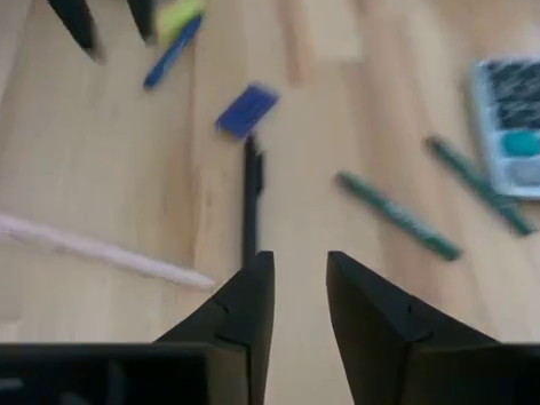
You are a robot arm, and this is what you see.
Input: How far forward is the pale white pencil seen at (23, 229), measured from the fingertips along where the gripper points?
(A) 2.7 inches
(B) 6.3 inches
(C) 4.1 inches
Output: (C) 4.1 inches
Input: How far forward is the blue eraser seen at (256, 100), measured from the fingertips along where the gripper points?
(A) 3.8 inches
(B) 7.1 inches
(C) 2.1 inches
Output: (B) 7.1 inches
Input: How far forward is the pen seen at (155, 77), measured from the fingertips along where the gripper points?
(A) 1.9 inches
(B) 3.8 inches
(C) 7.6 inches
Output: (C) 7.6 inches
Input: How far vertically does the blue eraser seen at (256, 100) sit from the gripper's forward line, in the gripper's own frame?
(A) 1.2 inches down
(B) 1.2 inches up
Output: (B) 1.2 inches up
